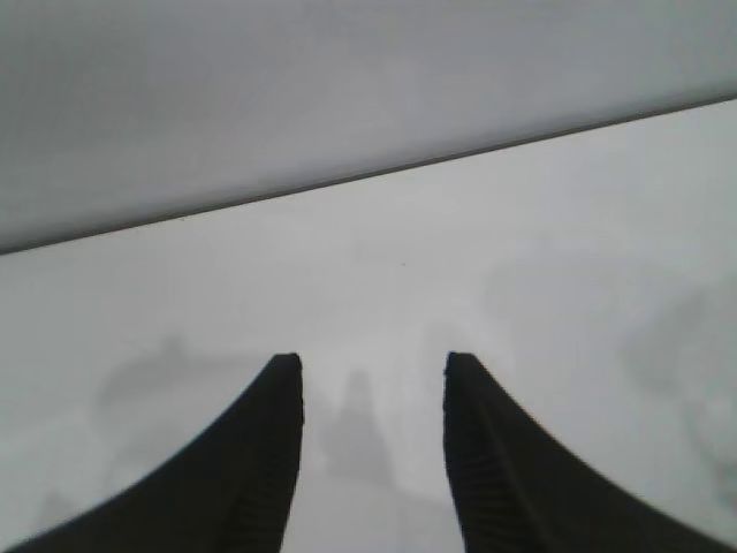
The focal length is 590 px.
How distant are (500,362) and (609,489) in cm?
19.7

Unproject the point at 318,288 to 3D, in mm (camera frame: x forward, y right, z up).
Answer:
(271, -26, -13)

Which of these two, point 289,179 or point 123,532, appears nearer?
point 123,532

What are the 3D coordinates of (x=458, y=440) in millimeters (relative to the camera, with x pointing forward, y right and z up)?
(107, 15, -32)

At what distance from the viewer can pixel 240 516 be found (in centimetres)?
7.2

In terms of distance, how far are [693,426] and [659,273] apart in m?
0.07

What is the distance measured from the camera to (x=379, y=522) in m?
0.24

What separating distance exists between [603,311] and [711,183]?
0.10 m

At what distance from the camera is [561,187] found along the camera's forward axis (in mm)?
302

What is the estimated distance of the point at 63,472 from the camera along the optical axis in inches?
9.22

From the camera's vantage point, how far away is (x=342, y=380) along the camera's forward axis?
0.845 feet

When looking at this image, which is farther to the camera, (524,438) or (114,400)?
(114,400)

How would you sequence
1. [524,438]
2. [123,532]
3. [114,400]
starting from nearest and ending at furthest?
[123,532] < [524,438] < [114,400]

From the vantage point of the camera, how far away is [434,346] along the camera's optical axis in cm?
26.7

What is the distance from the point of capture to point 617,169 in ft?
1.01

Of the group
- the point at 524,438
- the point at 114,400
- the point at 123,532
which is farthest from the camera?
the point at 114,400

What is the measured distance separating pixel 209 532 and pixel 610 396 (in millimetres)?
240

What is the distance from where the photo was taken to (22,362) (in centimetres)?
24.7

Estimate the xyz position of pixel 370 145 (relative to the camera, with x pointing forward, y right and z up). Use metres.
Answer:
(0.295, -0.003, 0.057)

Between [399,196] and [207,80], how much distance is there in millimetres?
105

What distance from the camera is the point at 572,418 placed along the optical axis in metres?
0.26

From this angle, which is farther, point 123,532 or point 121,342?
point 121,342

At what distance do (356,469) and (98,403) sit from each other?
0.11 meters
